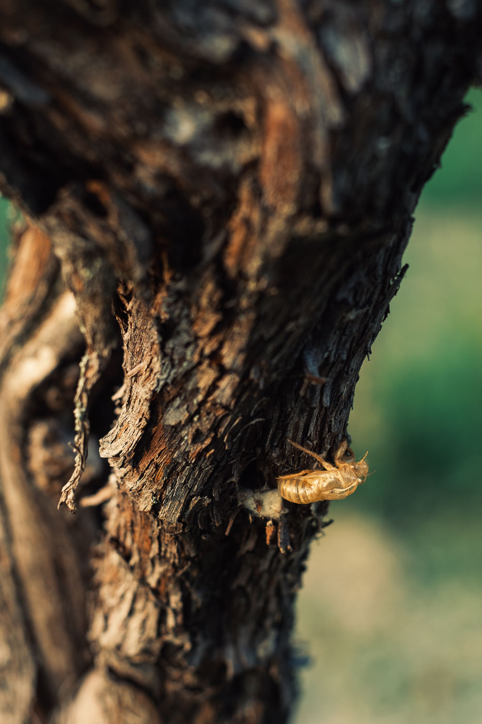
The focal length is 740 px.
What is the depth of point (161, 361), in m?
0.210
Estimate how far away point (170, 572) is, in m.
0.265
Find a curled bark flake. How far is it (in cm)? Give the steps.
Pixel: (82, 425)
Endpoints: (70, 510), (92, 351)
Size in the image = sqrt((92 - 70)^2 + (510 - 351)^2) = 161 px
True size ≈ 5.2 cm
Depth = focal length * true size / size in the image = 740 * 5.2 / 161 = 23.9 cm
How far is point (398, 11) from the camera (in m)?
0.165
